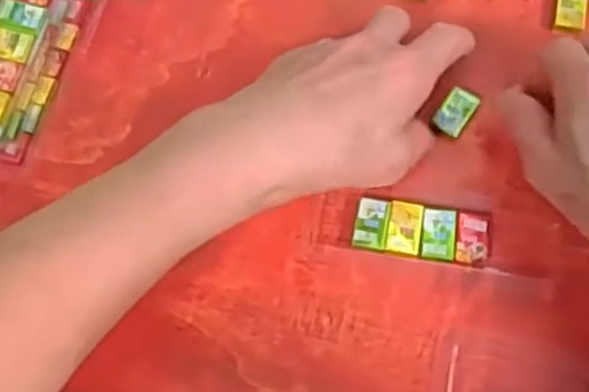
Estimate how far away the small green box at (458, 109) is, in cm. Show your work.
Opposite edges: (469, 90), (439, 135)
Actual size ≈ 2.9 cm
Apparent size = √((469 - 439)² + (135 - 90)²) = 54 px
Focal length ≈ 770 px
Distance from the camera = focal length · actual size / apparent size = 770 · 2.9 / 54 = 41.4 cm
